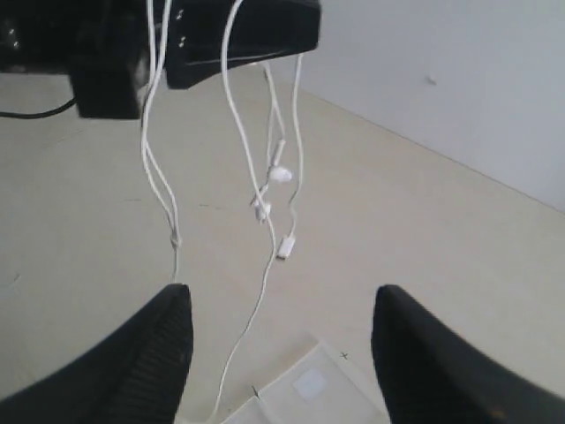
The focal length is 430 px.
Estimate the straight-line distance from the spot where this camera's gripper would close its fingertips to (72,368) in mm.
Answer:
57

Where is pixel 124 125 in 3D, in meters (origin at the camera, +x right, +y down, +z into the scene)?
(-0.316, -0.139, 0.883)

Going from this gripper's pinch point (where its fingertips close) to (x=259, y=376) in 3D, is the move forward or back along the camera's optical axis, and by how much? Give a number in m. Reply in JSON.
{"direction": "forward", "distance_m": 0.361}

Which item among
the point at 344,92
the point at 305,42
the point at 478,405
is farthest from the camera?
the point at 344,92

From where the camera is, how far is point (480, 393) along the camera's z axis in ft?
0.228

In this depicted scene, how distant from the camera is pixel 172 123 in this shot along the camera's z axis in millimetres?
876

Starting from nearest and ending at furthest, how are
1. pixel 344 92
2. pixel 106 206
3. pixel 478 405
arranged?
pixel 478 405
pixel 106 206
pixel 344 92

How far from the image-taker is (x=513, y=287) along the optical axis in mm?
547

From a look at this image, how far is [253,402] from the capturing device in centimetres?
46.1

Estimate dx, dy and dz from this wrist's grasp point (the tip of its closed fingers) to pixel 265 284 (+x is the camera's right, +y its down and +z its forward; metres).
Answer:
(-0.020, 0.085, 0.447)

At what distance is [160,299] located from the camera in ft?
0.340

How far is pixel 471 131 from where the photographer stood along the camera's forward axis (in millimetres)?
669

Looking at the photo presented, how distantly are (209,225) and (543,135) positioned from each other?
480 millimetres

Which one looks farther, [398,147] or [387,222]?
[398,147]

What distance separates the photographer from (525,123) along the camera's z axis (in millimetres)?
599

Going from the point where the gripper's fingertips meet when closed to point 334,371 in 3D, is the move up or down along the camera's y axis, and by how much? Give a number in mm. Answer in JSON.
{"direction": "down", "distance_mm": 162}

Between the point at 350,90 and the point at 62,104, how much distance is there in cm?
63.5

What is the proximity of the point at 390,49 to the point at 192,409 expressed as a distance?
0.589 meters

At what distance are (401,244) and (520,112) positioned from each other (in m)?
0.240

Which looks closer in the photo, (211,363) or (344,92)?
(211,363)

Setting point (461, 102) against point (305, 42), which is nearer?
point (305, 42)

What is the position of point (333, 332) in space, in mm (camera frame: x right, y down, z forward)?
(61, 162, 514)

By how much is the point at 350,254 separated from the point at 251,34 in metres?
0.432

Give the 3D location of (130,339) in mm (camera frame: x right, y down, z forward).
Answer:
(-30, 28, 86)

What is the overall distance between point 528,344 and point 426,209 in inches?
8.82

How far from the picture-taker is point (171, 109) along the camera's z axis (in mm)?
915

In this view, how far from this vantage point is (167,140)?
0.832m
